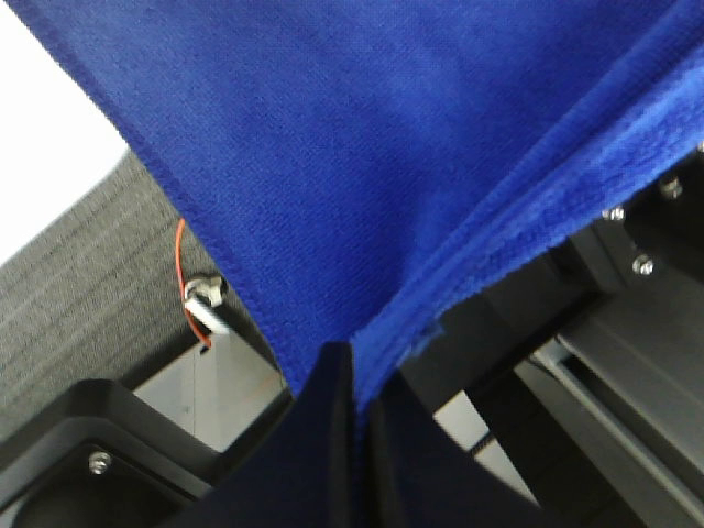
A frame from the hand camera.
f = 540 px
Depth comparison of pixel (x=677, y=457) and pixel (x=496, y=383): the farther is pixel (x=496, y=383).
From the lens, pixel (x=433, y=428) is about 8 centimetres away.
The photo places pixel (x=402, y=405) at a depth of 9 centimetres.
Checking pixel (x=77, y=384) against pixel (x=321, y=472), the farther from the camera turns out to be pixel (x=77, y=384).
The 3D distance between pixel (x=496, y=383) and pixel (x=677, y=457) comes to 10 centimetres.
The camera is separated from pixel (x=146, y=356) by 106 centimetres.
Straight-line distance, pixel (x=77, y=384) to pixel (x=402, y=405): 21 centimetres.
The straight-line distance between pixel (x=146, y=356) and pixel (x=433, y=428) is 108 centimetres.
